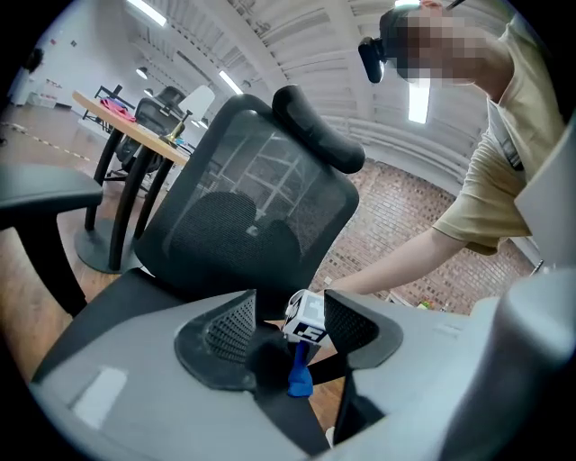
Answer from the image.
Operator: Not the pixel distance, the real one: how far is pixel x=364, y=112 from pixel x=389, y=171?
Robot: 93.5 cm
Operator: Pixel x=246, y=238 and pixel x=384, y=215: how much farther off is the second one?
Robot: 127.9 cm
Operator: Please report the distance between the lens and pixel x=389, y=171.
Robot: 168.3 cm
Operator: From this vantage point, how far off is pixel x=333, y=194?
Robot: 41.4 cm
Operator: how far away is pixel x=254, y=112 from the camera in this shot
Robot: 29.2 cm
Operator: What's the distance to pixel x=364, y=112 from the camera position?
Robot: 145.4 cm
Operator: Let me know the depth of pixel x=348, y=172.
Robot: 42.1 cm
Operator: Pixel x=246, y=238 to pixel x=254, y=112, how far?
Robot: 32.9 cm
